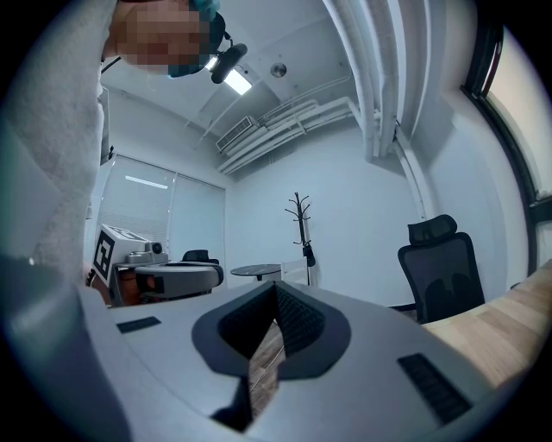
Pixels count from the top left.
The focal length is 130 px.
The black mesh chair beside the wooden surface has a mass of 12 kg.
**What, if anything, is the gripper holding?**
The gripper does not appear to be holding anything.

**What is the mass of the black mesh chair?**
12 kg

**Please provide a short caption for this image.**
Fisheye gripper view of a white-walled office

**Now determine: the spot at pixel <222, 247> or the spot at pixel <322, 158>, which is farther from the camera?**
The spot at pixel <222, 247>

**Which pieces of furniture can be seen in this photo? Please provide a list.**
Office chair, coat stand, round table, wooden desk

